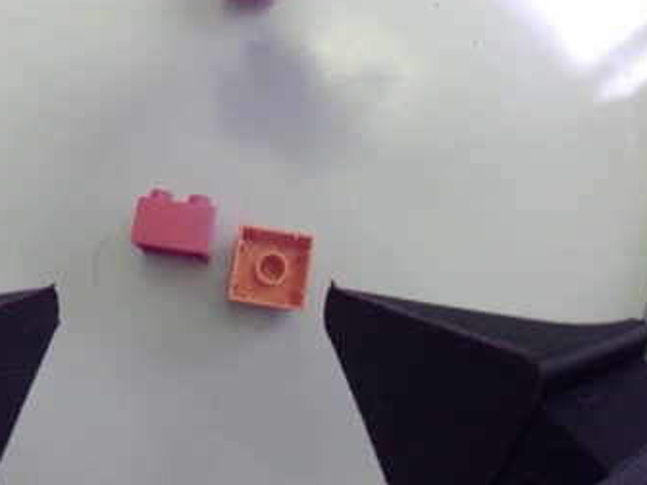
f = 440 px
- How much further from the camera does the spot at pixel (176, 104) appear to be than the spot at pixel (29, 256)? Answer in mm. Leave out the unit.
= 28
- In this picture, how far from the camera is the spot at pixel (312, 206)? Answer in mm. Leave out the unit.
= 209
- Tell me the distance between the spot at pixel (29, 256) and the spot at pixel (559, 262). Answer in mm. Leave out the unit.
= 294
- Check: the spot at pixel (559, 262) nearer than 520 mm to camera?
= Yes
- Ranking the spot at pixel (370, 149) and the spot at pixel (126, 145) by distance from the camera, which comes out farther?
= spot at pixel (370, 149)
